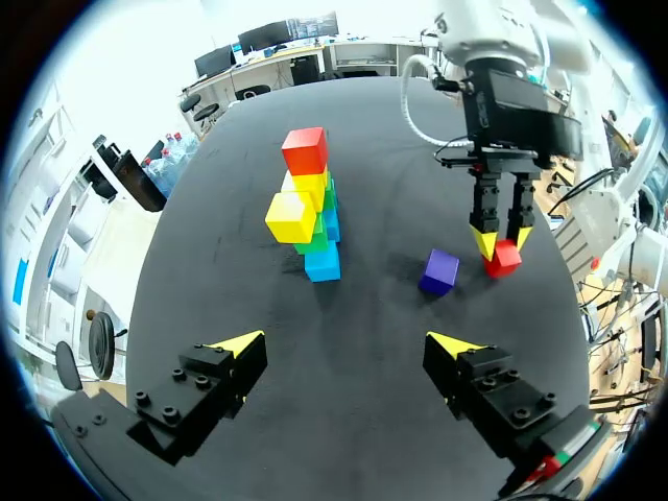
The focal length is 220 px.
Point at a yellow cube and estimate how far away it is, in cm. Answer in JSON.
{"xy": [290, 214], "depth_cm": 15.9}
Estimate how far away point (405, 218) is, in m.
0.26
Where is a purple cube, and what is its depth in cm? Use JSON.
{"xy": [439, 276], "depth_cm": 18.7}
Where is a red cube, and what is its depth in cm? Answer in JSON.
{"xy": [305, 146], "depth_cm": 15.2}
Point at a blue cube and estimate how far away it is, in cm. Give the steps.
Pixel: (320, 265)
Edge pixels: (305, 264), (338, 260)
Size in the image = √((338 − 305)² + (264 − 260)²) = 33 px
Physical size ≈ 3.1 cm
Distance from the camera = focal length × physical size / size in the image = 220 × 3.1 / 33 = 20.7 cm
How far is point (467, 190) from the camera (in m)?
0.27
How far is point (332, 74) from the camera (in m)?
1.70
